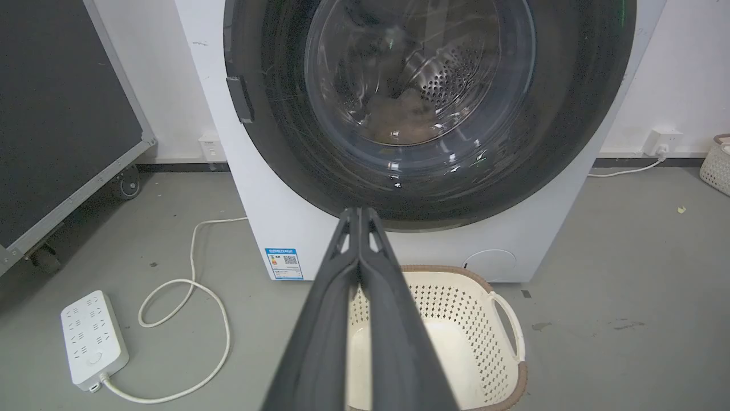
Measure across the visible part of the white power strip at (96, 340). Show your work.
Actual size ≈ 11.3 cm
Opposite edges: (67, 351), (120, 332)
Apparent size = √((120 - 67)² + (351 - 332)²) = 56 px
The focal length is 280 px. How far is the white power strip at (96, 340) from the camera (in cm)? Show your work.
Distance from the camera = focal length × actual size / apparent size = 280 × 11.3 / 56 = 56.5 cm
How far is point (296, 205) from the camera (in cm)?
52.2
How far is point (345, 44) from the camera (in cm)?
38.2
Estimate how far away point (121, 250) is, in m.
0.824
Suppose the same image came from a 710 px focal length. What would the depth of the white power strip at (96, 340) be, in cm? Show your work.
Distance from the camera = focal length × actual size / apparent size = 710 × 11.3 / 56 = 143.3 cm
